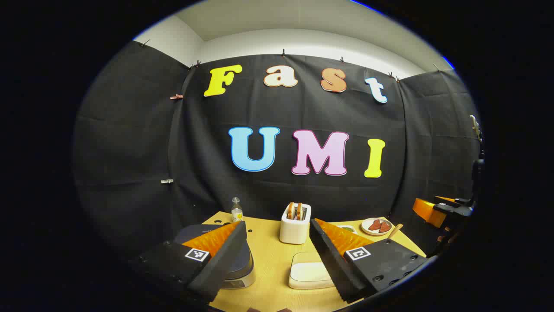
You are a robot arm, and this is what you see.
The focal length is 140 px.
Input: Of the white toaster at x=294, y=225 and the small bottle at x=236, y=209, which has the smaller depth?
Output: The white toaster
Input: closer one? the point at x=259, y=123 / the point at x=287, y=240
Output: The point at x=287, y=240
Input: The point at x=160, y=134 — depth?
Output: ~29 inches
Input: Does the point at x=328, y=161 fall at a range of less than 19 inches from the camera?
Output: No
